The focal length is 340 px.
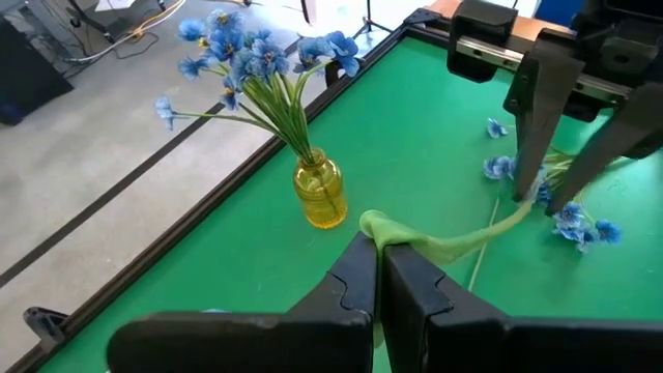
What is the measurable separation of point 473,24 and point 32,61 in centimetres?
260.3

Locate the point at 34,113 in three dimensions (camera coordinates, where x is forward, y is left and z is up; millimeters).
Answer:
(2018, 1819, 473)

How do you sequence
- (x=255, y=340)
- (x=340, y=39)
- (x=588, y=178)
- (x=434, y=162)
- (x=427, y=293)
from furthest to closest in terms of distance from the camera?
(x=434, y=162), (x=340, y=39), (x=588, y=178), (x=427, y=293), (x=255, y=340)

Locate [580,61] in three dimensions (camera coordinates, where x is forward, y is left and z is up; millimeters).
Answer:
(172, -128, 67)

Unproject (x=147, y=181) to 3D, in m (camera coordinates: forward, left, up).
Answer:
(1.590, 0.888, 0.045)

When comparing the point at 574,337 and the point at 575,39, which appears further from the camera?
the point at 575,39

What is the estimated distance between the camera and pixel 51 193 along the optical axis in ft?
5.339

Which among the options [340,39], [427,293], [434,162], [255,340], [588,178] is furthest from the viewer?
[434,162]

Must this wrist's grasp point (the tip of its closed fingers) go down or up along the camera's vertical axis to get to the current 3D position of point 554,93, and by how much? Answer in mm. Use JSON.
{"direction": "up", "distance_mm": 71}

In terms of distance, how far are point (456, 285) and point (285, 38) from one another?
8.204 feet

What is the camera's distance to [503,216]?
1.532ft

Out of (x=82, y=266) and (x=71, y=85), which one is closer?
(x=82, y=266)

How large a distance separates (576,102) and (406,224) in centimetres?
30.2

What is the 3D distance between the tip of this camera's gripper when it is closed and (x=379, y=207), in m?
0.394

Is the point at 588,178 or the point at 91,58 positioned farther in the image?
the point at 91,58

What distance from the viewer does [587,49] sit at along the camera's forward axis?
0.180m

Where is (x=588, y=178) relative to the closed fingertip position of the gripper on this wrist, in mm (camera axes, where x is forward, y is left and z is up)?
(68, -126, 26)

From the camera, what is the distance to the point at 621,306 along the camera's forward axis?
1.264ft

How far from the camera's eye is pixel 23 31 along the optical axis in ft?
6.732

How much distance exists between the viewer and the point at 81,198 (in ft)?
5.197

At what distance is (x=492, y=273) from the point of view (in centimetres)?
42.5

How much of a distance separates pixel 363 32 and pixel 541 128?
2.323m

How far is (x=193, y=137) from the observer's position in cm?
173.3

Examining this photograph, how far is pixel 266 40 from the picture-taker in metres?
0.285

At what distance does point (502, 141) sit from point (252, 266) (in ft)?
1.428

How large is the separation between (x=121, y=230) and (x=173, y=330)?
1.685 m

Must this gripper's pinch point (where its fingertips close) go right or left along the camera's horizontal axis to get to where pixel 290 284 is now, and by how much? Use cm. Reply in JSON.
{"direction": "left", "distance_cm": 6.8}
